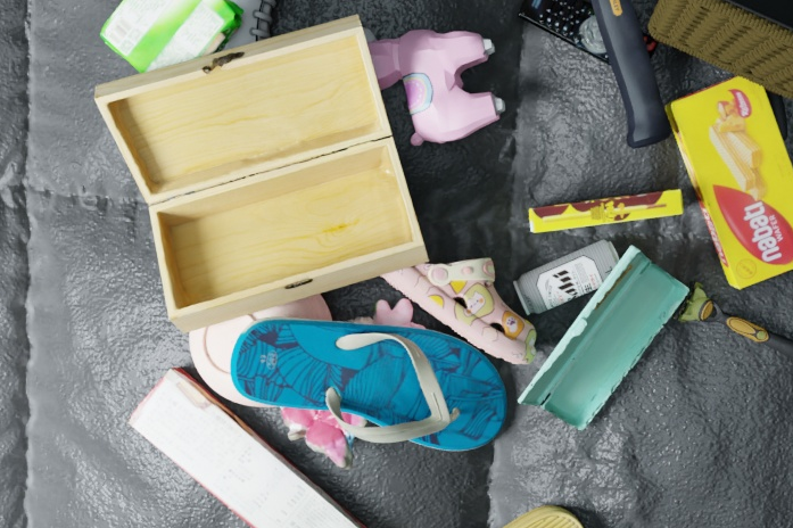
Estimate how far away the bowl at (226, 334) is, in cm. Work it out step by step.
Edge pixels: (191, 358), (331, 317)
Physical span across the line of sight ≈ 14.7 cm
Apparent span = √((331 − 191)² + (358 − 317)²) = 146 px
Focal length ≈ 1040 px
Distance = focal length × physical span / apparent span = 1040 × 14.7 / 146 = 104.7 cm
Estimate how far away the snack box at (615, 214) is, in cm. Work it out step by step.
Edge pixels: (528, 221), (683, 201)
Physical span across the line of sight ≈ 15.6 cm
Apparent span = √((683 − 528)² + (221 − 201)²) = 156 px
Distance = focal length × physical span / apparent span = 1040 × 15.6 / 156 = 104.0 cm
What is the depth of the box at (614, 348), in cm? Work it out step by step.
Edge pixels: (660, 267), (551, 413)
Physical span across the line of sight ≈ 18.1 cm
Apparent span = √((660 − 551)² + (413 − 267)²) = 182 px
Distance = focal length × physical span / apparent span = 1040 × 18.1 / 182 = 103.4 cm
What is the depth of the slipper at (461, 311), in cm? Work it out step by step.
Edge pixels: (398, 269), (528, 363)
Physical span across the line of sight ≈ 16.1 cm
Apparent span = √((528 − 398)² + (363 − 269)²) = 160 px
Distance = focal length × physical span / apparent span = 1040 × 16.1 / 160 = 104.7 cm
